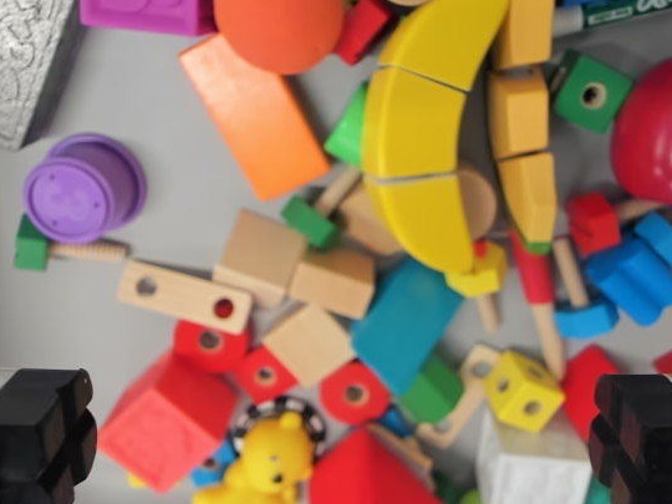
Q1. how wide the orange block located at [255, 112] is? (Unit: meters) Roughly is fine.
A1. 0.04 m

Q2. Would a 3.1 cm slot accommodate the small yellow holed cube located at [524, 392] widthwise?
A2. no

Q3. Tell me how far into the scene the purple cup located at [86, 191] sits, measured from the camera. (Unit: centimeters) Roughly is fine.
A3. 34 cm

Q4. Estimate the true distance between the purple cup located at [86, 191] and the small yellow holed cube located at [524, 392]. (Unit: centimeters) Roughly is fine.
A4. 28 cm

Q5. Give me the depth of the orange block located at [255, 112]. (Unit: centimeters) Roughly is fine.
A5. 34 cm

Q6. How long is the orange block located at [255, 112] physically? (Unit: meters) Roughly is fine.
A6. 0.09 m

